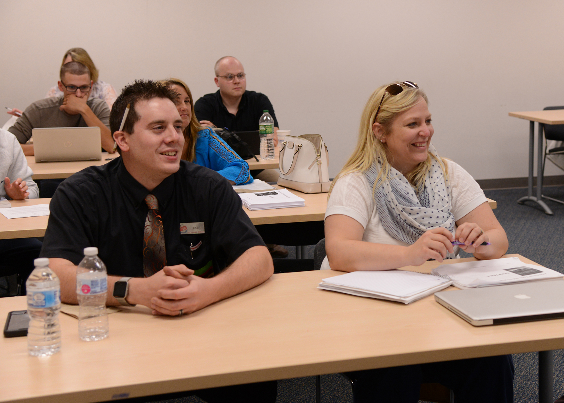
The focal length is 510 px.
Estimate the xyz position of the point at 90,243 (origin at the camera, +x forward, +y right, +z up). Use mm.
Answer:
(1487, -558, -123)

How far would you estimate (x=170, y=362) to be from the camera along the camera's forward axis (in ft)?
3.37

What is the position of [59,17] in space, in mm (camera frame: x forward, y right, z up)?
(4934, -2149, 1777)

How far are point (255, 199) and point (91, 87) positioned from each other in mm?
2183

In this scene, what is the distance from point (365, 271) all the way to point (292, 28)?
4.25 m

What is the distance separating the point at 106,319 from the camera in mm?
1168

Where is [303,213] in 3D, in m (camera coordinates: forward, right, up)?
(2.22, 0.09, -0.05)

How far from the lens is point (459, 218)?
5.90ft

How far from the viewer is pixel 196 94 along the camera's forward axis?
5277 millimetres

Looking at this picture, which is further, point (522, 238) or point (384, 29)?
point (384, 29)

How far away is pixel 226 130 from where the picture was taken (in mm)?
3367

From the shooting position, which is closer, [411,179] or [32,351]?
[32,351]

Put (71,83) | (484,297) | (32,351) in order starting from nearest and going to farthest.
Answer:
(32,351), (484,297), (71,83)

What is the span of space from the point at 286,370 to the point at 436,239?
64 centimetres

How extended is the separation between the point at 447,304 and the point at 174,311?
67 cm

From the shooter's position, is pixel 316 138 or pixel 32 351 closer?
pixel 32 351

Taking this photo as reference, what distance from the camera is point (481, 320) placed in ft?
3.77

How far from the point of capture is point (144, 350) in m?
1.08

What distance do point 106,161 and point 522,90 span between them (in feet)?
15.2

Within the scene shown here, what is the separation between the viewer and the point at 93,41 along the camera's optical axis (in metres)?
5.01

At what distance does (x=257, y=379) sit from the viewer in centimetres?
100

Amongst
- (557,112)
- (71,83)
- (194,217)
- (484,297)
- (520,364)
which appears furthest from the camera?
(557,112)

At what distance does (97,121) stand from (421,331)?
10.6 feet
